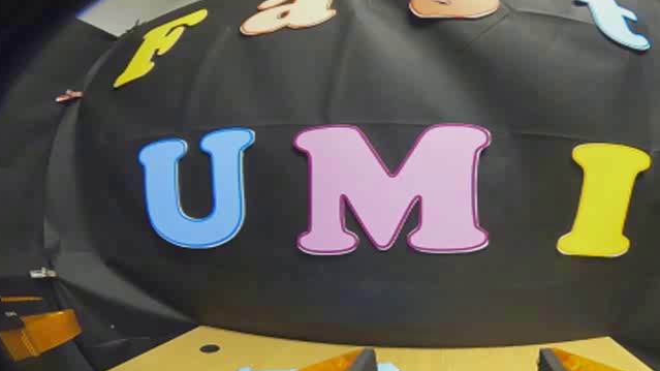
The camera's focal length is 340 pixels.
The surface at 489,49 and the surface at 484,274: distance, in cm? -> 52.1
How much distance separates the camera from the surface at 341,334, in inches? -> 27.0
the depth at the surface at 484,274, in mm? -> 589
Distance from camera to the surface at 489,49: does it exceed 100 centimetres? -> No.
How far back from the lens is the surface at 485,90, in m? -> 0.590
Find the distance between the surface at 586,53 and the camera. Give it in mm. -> 532
